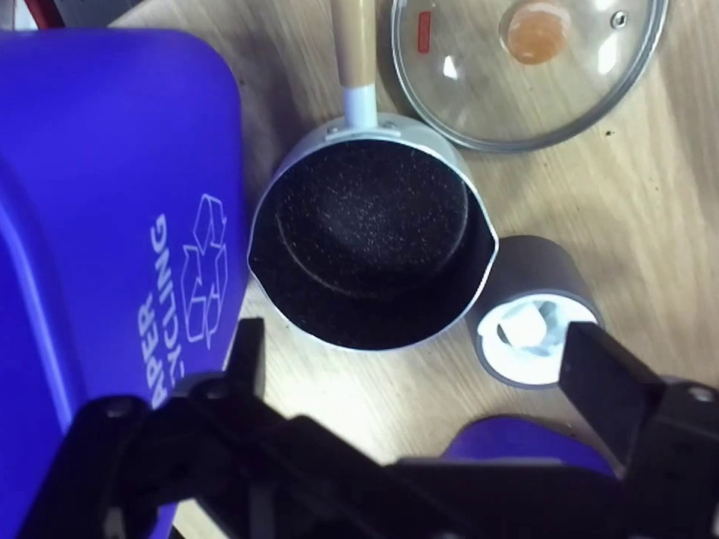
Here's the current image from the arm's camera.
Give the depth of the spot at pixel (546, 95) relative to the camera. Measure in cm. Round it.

41 cm

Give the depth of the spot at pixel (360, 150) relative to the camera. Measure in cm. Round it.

43 cm

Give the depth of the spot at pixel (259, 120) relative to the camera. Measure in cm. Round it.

42 cm

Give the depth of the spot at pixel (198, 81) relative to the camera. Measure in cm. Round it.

32 cm

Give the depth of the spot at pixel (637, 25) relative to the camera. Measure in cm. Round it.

38 cm

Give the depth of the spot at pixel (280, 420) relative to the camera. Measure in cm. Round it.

10 cm

